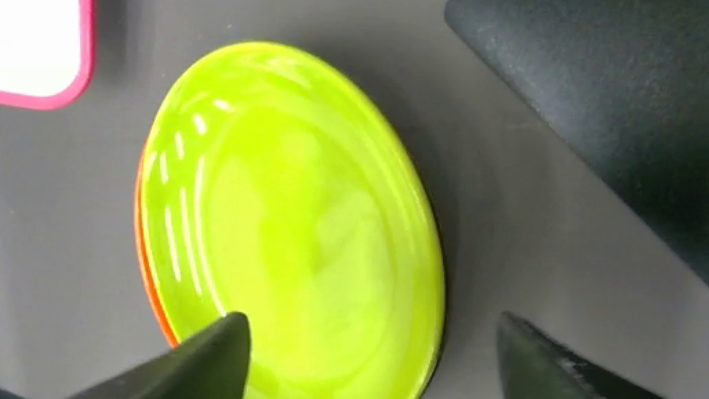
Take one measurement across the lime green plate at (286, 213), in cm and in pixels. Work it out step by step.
Physical size ≈ 14.9 cm
Edges: (166, 99), (421, 393)
Apparent size = √((421 - 166)² + (393 - 99)²) = 389 px
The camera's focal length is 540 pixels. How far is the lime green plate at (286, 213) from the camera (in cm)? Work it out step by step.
Distance = focal length · physical size / apparent size = 540 · 14.9 / 389 = 20.7 cm
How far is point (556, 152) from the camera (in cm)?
16.8
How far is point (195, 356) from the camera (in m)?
0.106
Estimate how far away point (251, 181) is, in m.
0.221
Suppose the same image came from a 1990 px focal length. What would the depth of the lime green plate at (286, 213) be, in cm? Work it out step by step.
Distance = focal length · physical size / apparent size = 1990 · 14.9 / 389 = 76.2 cm
